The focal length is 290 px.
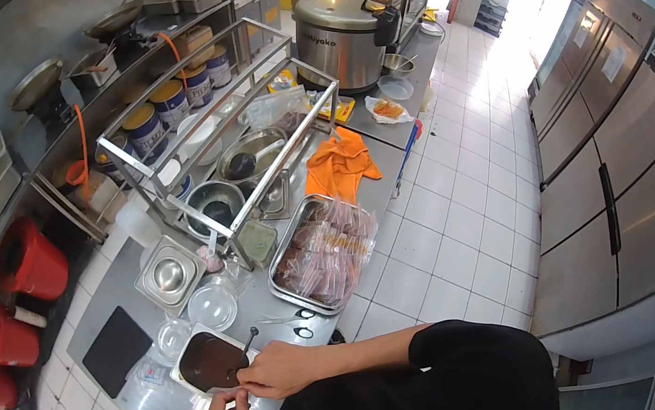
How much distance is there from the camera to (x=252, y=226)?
2.501 feet

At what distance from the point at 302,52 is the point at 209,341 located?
109.9 cm

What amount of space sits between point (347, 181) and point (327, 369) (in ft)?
2.003

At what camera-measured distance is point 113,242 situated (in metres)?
1.635

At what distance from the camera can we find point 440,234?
1844 millimetres

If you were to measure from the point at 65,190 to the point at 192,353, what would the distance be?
1965mm

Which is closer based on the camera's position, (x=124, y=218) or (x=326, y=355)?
(x=326, y=355)

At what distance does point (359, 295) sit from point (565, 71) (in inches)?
109.40

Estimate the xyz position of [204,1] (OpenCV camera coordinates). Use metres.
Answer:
(-0.938, -1.621, 1.678)

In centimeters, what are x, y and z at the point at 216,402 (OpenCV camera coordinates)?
(-16.8, 30.9, 34.2)

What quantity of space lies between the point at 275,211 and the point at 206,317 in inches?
15.02

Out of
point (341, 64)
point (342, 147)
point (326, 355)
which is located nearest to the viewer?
point (326, 355)

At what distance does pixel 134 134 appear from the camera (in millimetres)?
1713

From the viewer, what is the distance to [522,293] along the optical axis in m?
1.643

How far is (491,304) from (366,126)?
1.416 metres

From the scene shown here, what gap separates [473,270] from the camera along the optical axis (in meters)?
1.694

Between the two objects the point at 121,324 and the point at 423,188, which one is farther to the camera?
the point at 423,188

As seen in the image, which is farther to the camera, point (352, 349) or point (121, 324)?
point (121, 324)

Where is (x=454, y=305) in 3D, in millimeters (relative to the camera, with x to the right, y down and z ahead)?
(786, 609, 1550)

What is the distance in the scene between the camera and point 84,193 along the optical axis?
1499 millimetres

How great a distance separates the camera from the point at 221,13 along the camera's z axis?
1.906 metres

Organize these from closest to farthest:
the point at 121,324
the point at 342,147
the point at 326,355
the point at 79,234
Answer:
1. the point at 326,355
2. the point at 121,324
3. the point at 342,147
4. the point at 79,234

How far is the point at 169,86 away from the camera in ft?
6.125
